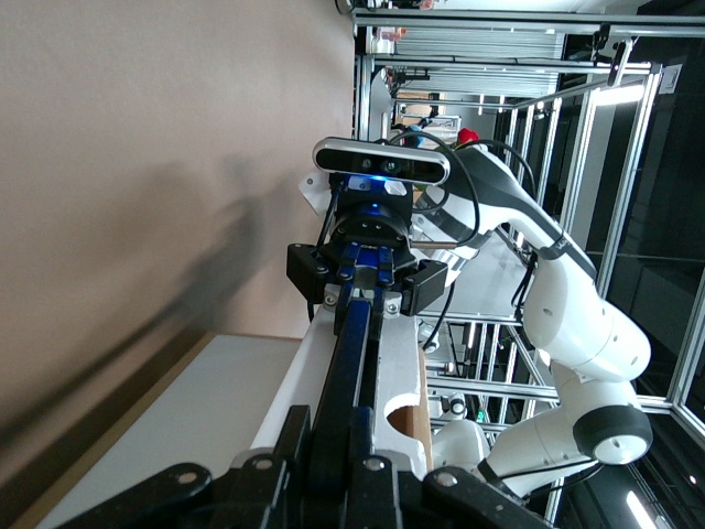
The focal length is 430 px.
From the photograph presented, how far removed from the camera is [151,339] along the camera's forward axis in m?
0.32

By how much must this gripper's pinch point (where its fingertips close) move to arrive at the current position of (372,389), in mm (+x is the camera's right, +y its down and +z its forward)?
(18, -8, 28)

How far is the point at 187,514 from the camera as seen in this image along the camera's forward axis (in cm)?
10.5

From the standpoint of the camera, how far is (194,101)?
359mm

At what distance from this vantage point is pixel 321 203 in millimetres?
416

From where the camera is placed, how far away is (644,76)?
1.77m

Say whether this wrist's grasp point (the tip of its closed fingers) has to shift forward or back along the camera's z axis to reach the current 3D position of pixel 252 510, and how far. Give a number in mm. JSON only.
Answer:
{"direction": "back", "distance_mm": 74}

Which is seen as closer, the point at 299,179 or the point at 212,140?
the point at 212,140

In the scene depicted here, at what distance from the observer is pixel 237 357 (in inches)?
14.74

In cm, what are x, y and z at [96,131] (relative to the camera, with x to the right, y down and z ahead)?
(-15.2, -8.1, 24.8)

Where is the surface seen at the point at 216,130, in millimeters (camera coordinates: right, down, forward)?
(-132, -131, 403)

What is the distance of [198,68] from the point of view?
1.183 ft

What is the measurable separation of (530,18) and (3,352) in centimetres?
133.4

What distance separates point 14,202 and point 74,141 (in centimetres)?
5.0

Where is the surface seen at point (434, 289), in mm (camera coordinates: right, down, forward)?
(59, 15, 323)

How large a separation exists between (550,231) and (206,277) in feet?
1.47

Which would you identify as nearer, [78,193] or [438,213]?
[78,193]

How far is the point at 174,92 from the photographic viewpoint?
32.7 centimetres

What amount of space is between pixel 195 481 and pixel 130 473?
18.5 cm

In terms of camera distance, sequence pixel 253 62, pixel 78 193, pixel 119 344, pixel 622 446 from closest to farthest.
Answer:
pixel 78 193
pixel 119 344
pixel 253 62
pixel 622 446

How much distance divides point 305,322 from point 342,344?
0.69 m

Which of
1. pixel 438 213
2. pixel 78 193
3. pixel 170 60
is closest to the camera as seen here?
pixel 78 193

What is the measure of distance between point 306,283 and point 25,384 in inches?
6.56

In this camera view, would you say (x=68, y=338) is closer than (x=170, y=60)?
Yes

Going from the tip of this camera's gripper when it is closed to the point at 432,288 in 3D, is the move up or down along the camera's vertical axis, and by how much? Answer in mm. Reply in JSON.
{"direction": "up", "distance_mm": 48}

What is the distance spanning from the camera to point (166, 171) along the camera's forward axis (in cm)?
32.5

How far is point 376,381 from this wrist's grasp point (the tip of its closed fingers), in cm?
4.1
